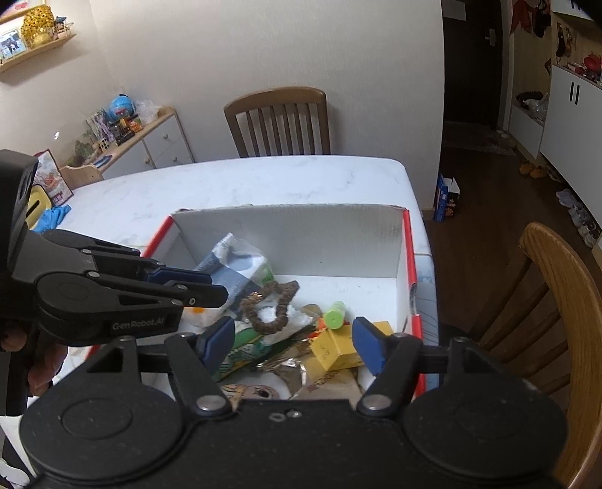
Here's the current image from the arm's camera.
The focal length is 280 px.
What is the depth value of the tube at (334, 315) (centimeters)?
22.7 cm.
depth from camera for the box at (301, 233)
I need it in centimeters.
31.2 cm.
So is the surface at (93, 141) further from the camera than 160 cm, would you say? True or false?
False.
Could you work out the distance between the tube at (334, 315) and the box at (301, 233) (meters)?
0.116 m.
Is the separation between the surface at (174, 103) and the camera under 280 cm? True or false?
True.
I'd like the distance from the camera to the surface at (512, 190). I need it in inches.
60.2 in.
